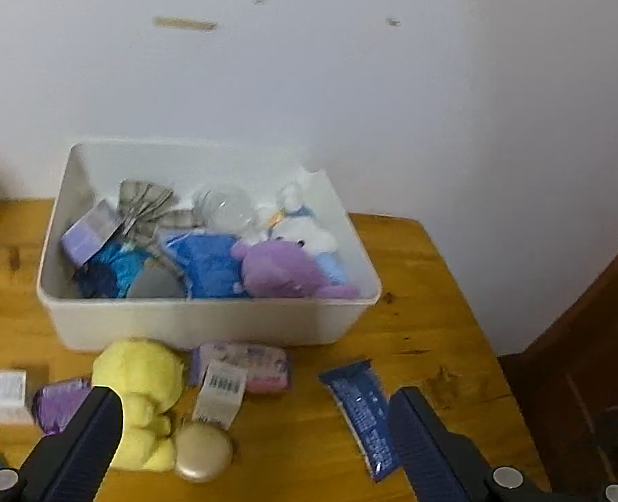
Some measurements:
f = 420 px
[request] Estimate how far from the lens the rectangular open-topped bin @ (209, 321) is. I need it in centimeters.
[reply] 32.5 cm
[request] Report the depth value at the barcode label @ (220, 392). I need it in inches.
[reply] 11.3 in
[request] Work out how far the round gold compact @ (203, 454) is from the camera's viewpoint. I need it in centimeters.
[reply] 28.9 cm
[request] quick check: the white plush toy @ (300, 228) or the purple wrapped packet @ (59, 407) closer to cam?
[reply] the purple wrapped packet
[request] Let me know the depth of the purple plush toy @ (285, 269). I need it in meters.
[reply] 0.351 m
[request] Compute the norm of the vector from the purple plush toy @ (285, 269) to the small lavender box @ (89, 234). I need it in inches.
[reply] 6.9 in
